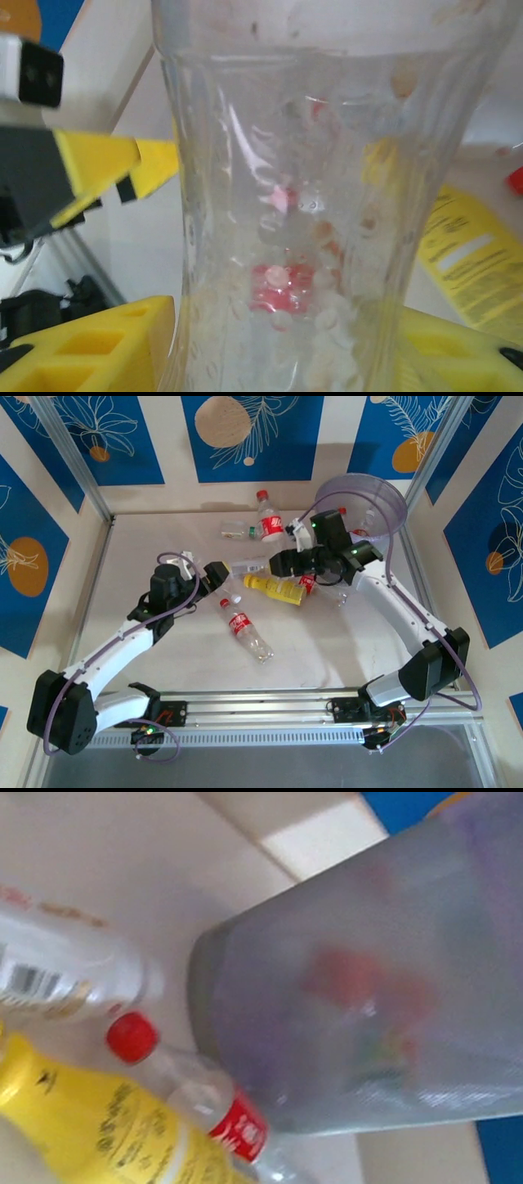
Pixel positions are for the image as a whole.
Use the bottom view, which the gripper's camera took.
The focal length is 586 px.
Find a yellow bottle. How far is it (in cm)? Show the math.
Location: (131, 1152)
Edges: (62, 1182), (130, 1081)
Size in the image = √((130 - 62)² + (1182 - 1081)²) = 122 px
Physical size ≈ 6.2 cm
Depth = focal length · physical size / size in the image = 586 · 6.2 / 122 = 29.8 cm
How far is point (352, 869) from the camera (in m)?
0.43
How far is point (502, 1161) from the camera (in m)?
0.69
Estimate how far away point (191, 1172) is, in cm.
31.5
